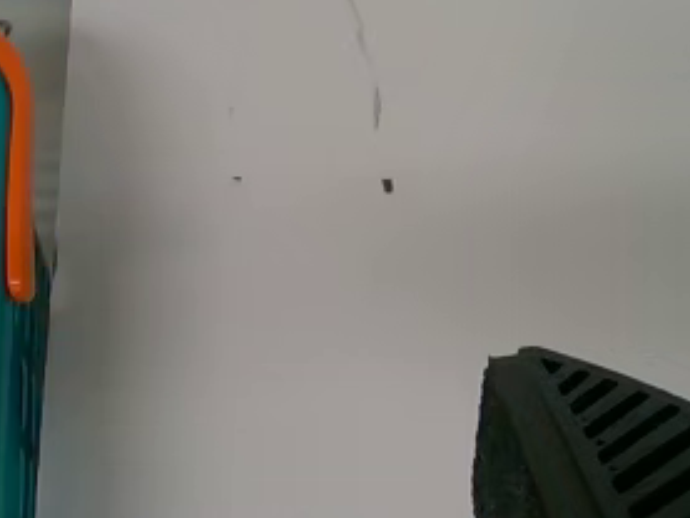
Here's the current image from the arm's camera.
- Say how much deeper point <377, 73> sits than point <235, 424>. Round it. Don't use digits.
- Six centimetres.
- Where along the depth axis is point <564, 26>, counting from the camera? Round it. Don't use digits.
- Forty-one centimetres.
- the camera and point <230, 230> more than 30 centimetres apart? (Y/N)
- Y.
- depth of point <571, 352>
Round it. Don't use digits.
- Thirty-five centimetres.
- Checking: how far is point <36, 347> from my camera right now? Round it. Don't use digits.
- Thirty-three centimetres.
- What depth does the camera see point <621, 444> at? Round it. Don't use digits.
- Ten centimetres.
